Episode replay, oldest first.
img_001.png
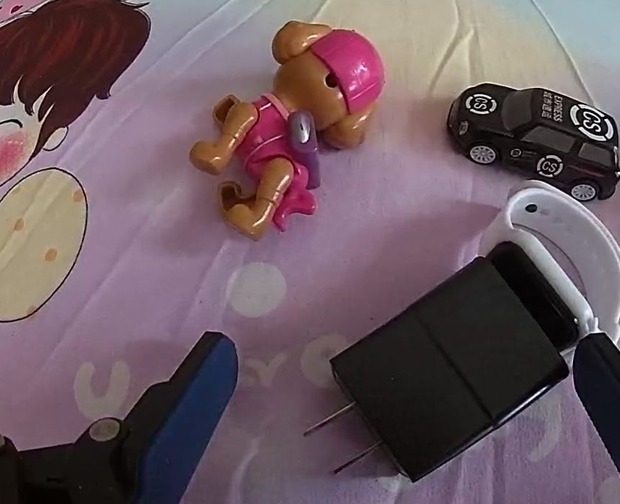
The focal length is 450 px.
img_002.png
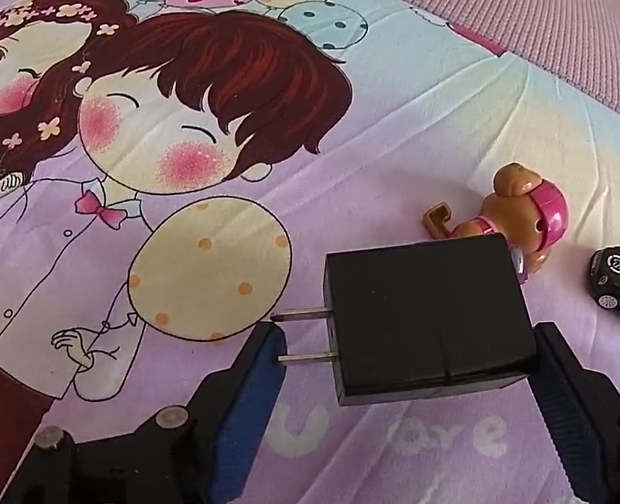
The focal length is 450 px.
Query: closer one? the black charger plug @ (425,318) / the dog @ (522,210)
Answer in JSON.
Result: {"value": "black charger plug"}
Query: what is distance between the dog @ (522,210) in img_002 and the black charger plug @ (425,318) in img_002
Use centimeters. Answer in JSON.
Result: {"value_cm": 9.0}
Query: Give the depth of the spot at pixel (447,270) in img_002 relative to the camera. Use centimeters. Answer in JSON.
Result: {"value_cm": 11.0}
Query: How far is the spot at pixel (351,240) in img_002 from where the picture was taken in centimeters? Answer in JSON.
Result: {"value_cm": 18.3}
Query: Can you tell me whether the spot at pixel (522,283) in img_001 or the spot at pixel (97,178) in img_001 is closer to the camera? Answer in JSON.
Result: {"value": "spot at pixel (522,283) in img_001"}
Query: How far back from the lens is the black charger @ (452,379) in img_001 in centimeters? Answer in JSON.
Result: {"value_cm": 10.1}
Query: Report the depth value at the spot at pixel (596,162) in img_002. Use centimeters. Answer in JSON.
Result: {"value_cm": 23.3}
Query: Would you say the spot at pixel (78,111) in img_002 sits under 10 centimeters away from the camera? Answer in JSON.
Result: {"value": false}
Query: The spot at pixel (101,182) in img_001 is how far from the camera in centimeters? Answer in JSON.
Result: {"value_cm": 15.7}
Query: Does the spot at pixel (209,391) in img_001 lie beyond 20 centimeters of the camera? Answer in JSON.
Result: {"value": false}
